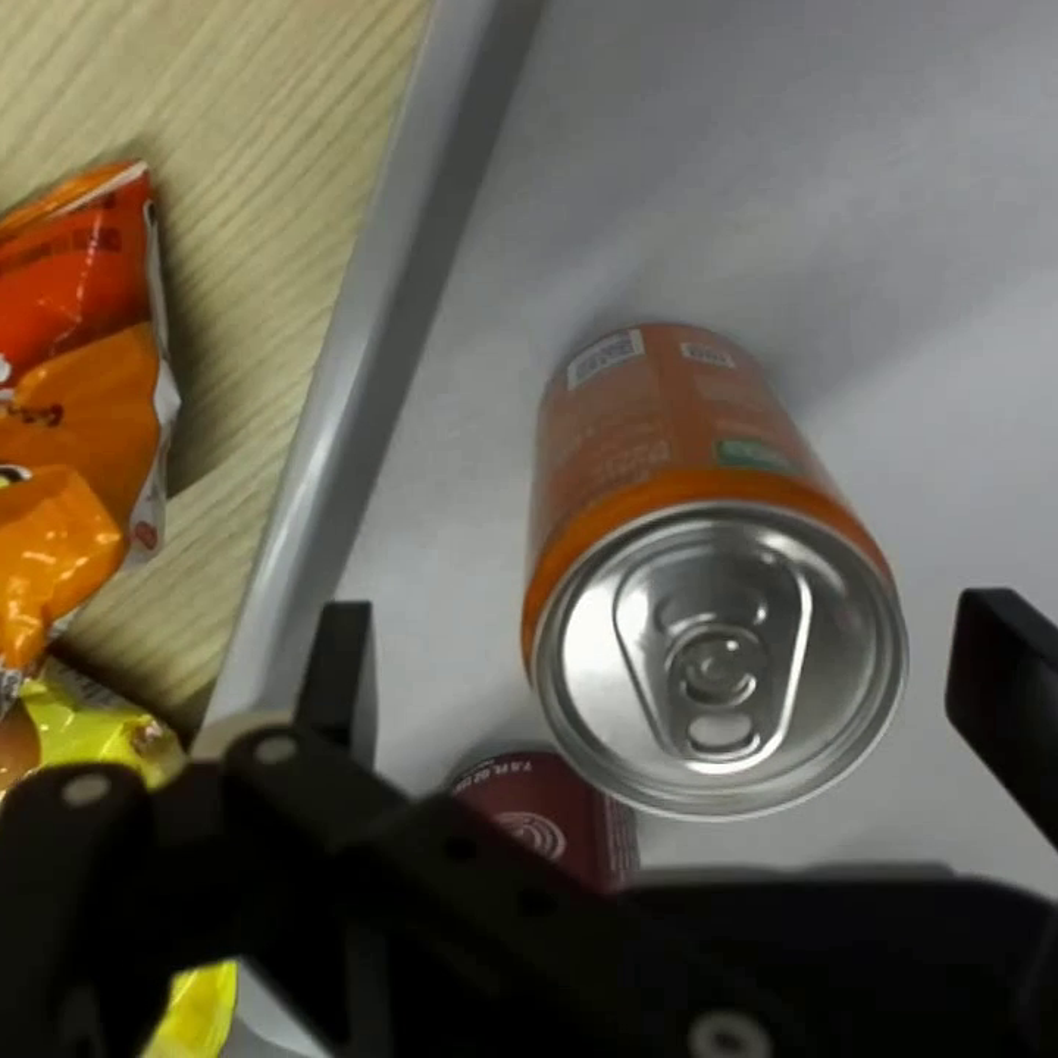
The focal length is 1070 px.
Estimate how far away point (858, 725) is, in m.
0.161
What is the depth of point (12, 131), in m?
0.239
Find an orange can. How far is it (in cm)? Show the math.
Location: (710, 629)
Opposite edges: (521, 640), (850, 508)
Size in pixels = sqrt((850 - 521)^2 + (640 - 508)^2) = 354 px
Real size ≈ 5.1 cm
Distance from the camera = focal length * real size / size in pixels = 1070 * 5.1 / 354 = 15.4 cm
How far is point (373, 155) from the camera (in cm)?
23.5
